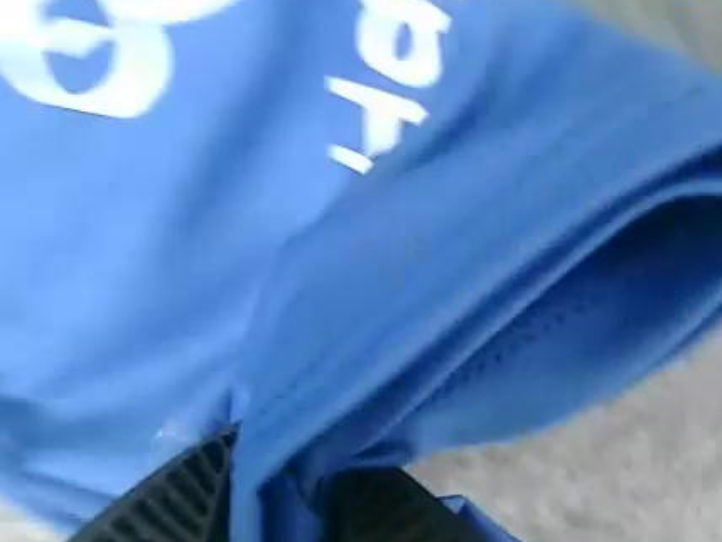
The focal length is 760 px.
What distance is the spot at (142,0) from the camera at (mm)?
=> 152
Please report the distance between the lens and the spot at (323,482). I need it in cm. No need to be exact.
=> 12
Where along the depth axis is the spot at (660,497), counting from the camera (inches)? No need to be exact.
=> 8
